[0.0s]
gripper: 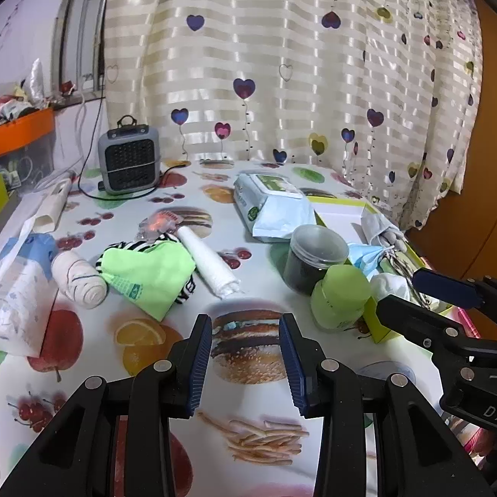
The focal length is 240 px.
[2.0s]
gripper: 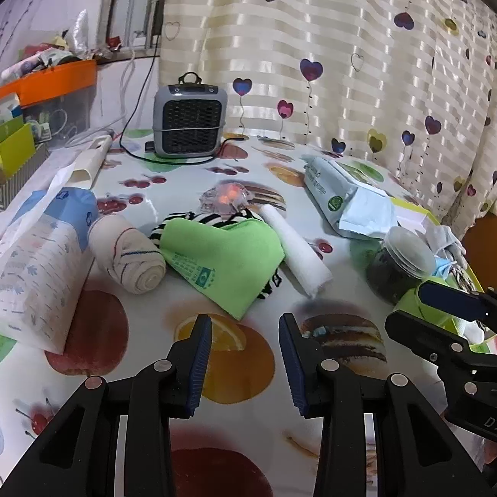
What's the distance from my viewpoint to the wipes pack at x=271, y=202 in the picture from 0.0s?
I'd say 31.1 centimeters.
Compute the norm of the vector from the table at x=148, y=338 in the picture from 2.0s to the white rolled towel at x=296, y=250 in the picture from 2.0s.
I'd say 14.5 centimeters.
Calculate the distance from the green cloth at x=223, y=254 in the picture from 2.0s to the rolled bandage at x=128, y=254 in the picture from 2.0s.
My estimate is 8.1 centimeters.
